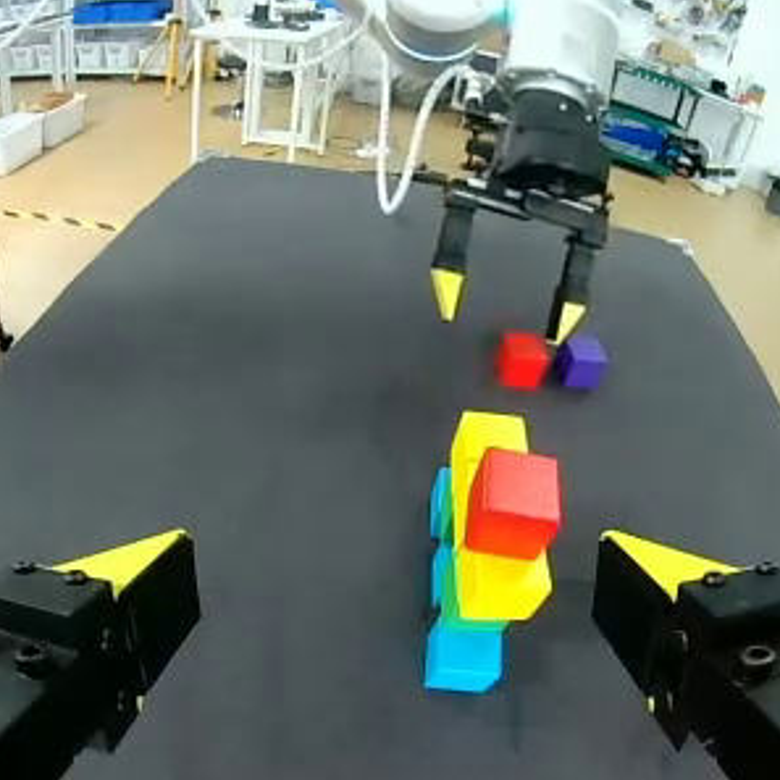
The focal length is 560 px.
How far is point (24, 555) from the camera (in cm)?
23.6
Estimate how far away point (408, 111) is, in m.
3.63
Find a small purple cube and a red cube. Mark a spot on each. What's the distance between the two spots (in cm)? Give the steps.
Small purple cube: pixel (584, 363), depth ≈ 41.9 cm
Red cube: pixel (518, 495), depth ≈ 19.3 cm
Gap across the image ≈ 10.1 cm
Depth gap = 41.9 − 19.3 = 22.6 cm
Straight-line distance = √(gap across the image² + depth gap²) = √(10.1² + 22.6²) = 24.8 cm
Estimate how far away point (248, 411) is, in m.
0.35
